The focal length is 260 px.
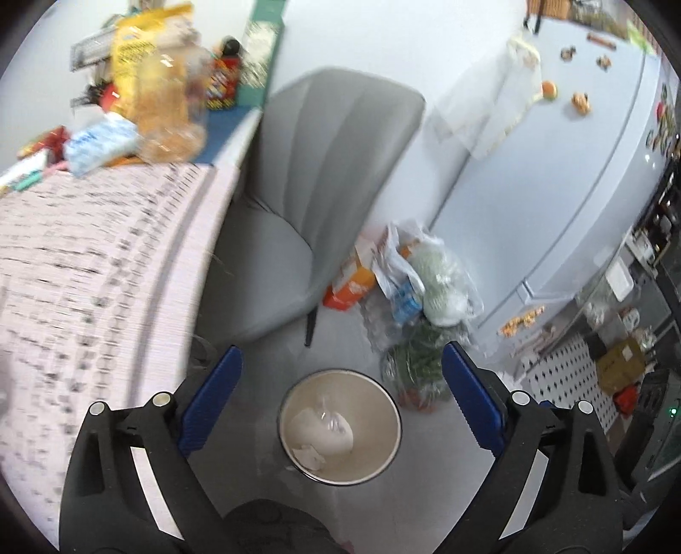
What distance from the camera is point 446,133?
2.514ft

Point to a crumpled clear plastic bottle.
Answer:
[330, 416]

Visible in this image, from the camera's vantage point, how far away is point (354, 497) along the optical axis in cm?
63.5

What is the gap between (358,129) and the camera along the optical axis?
0.504 m

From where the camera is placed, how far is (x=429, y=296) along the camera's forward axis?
0.793 meters

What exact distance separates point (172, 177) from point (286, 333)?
31.10 inches

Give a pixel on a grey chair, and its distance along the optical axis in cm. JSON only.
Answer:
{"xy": [323, 179], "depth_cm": 61.8}

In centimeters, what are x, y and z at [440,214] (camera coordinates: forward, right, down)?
(101.6, 41.7, -24.5)

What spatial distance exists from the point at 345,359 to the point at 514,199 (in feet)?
2.733

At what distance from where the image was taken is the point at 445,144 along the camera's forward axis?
0.815m

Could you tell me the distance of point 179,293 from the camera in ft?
0.615

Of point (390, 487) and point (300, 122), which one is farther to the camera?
point (390, 487)

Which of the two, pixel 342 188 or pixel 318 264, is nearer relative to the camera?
pixel 342 188

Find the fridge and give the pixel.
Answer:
(574, 162)

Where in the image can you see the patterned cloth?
(85,264)

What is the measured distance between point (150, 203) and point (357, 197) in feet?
1.096

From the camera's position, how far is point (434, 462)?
773 millimetres

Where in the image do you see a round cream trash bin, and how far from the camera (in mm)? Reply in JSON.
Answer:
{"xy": [393, 426], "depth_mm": 468}

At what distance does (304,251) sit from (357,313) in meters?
0.554

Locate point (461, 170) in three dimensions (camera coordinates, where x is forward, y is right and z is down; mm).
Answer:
(903, 482, -407)

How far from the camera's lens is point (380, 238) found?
3.584ft

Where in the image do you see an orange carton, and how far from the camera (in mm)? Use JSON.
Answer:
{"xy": [350, 290], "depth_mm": 1032}

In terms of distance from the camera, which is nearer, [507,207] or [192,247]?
[192,247]
